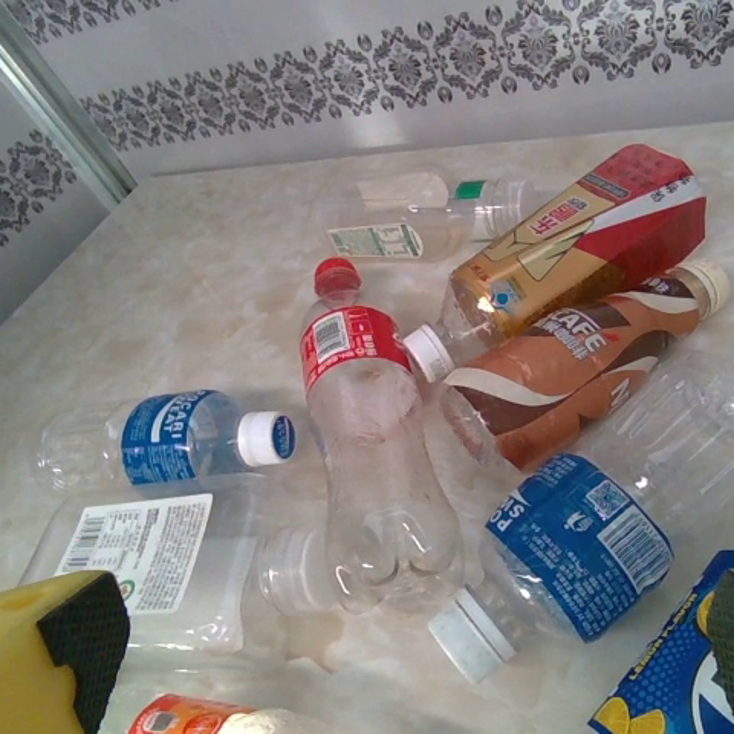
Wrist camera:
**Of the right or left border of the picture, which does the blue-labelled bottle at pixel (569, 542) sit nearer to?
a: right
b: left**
a

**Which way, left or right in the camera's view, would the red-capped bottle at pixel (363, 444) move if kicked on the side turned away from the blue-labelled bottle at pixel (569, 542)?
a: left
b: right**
b

